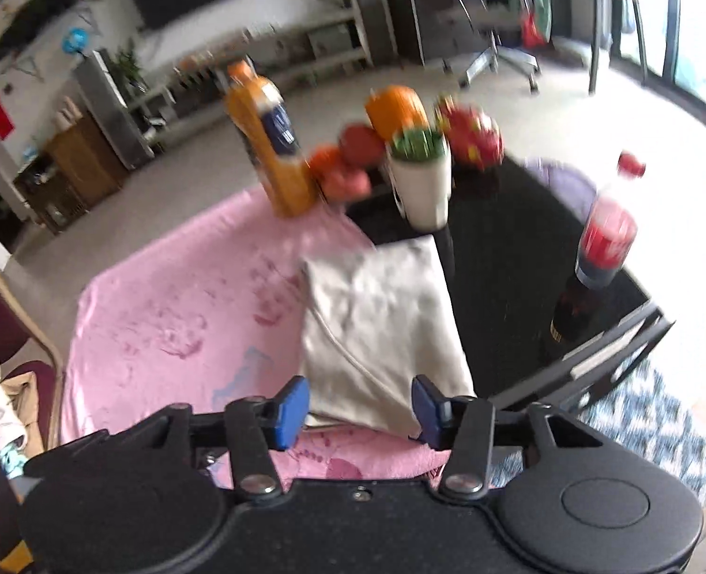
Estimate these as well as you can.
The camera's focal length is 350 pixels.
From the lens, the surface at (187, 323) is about 52cm away.
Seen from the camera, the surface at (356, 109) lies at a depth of 168cm.
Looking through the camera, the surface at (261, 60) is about 191cm away.
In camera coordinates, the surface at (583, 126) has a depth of 122cm.
